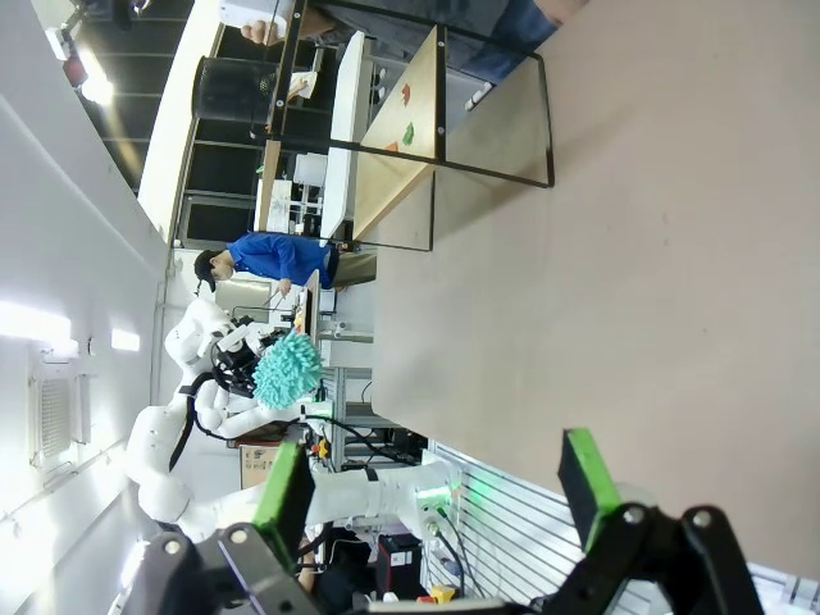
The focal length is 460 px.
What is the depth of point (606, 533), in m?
0.09
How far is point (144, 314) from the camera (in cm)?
445.9
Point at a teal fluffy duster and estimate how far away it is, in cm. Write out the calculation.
Position in the image: (288, 370)
Opposite edges: (269, 349), (301, 396)
Size in pixels = √((301 − 269)² + (396 − 349)²) = 57 px
True size ≈ 10.3 cm
Distance = focal length × true size / size in pixels = 460 × 10.3 / 57 = 83.1 cm
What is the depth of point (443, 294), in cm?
84.1
